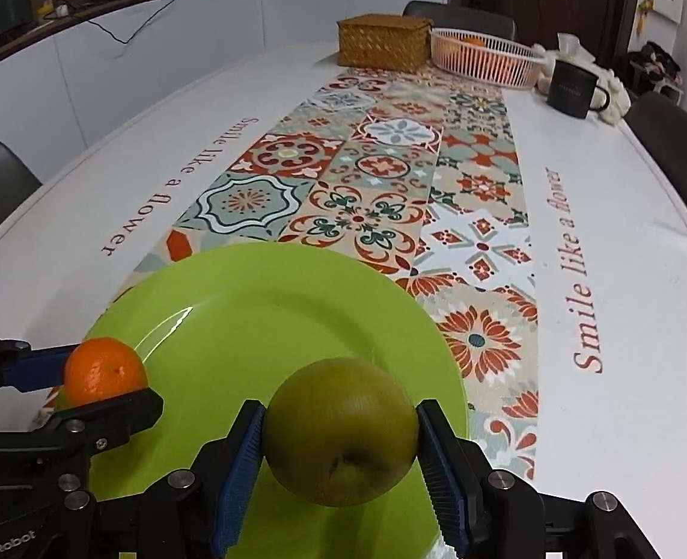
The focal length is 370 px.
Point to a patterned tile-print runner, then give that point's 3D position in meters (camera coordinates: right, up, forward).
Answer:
[383, 178], at (0.037, 0.094, 0.336)

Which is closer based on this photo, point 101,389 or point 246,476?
point 246,476

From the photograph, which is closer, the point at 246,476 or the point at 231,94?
the point at 246,476

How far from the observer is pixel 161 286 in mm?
216

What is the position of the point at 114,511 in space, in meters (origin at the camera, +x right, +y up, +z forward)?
(-0.053, -0.052, 0.061)

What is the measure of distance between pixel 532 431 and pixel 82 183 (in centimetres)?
51.6

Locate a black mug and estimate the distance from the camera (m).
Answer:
[573, 88], 0.507 m

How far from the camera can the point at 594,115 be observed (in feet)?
1.91

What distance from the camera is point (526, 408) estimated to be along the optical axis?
0.593ft

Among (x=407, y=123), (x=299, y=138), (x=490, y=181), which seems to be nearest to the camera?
(x=490, y=181)

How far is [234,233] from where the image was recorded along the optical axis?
28.1cm

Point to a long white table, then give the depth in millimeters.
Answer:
(654, 280), 254 millimeters

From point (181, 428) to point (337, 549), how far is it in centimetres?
10.0

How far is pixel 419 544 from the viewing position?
0.388ft

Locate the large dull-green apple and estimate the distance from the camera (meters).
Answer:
[342, 431], 0.097 meters

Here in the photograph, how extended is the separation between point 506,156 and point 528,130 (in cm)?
12.9

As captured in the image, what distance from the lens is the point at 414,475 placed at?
143 mm

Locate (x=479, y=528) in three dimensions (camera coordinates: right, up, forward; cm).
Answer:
(2.9, -5.2, 6.2)

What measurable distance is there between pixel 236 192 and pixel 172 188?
0.08 m

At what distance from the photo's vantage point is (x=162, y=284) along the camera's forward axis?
216 millimetres

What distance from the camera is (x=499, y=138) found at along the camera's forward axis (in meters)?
0.42

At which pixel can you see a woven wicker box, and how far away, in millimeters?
(383, 40), 591 millimeters

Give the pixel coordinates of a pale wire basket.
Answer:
(485, 56)
